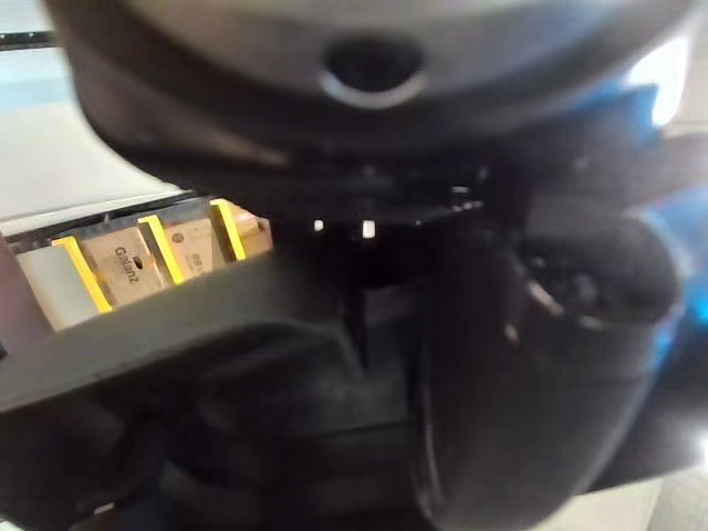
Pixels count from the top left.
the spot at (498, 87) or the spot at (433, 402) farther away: the spot at (433, 402)
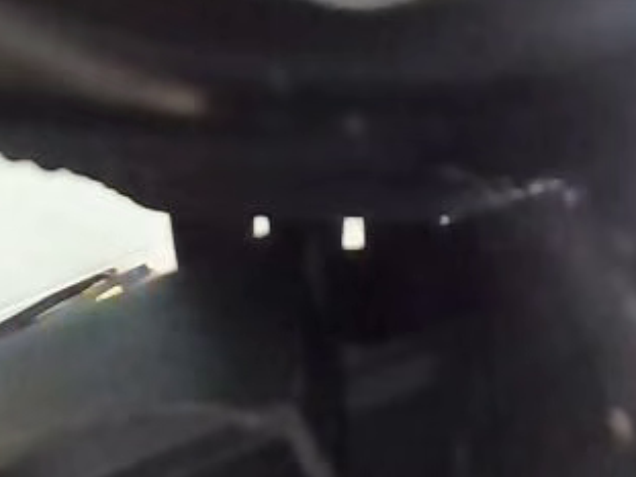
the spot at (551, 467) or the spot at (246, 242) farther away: the spot at (246, 242)
